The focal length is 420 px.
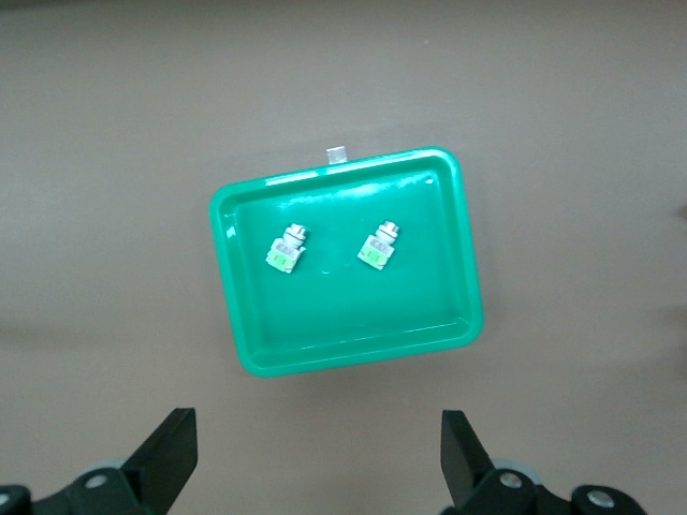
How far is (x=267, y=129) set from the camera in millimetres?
563

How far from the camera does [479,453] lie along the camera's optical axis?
0.388ft

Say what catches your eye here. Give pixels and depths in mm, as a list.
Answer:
- green tray (349, 343): 578 mm

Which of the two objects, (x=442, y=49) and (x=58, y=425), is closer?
(x=442, y=49)

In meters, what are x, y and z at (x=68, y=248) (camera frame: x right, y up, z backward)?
(-0.398, 0.020, -0.588)

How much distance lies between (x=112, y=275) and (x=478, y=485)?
60.7cm

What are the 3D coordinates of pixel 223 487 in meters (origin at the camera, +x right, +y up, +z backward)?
(-0.182, -0.334, -0.610)

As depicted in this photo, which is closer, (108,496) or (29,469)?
(108,496)

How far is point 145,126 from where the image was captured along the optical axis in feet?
1.867

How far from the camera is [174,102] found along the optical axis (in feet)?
1.852

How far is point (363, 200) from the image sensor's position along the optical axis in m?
0.565

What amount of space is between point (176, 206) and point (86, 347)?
0.811 feet

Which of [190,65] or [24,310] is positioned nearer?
[190,65]

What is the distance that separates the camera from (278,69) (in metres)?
0.555

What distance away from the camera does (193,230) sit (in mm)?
579

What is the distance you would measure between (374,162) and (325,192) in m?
0.079

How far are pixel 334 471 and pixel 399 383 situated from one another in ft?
0.534

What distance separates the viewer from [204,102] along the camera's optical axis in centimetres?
56.3
